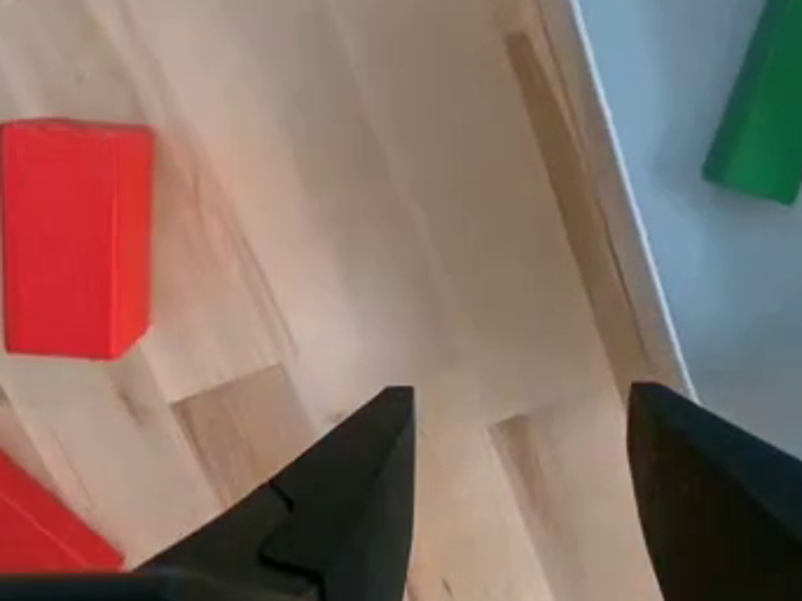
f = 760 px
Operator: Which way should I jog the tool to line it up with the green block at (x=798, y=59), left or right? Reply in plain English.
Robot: Right, no doubt.
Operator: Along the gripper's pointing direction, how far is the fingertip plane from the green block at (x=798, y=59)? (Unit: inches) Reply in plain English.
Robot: 4.9 inches more.
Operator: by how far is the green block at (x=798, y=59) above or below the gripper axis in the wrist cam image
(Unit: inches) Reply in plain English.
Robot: 1.6 inches up in the tool frame.
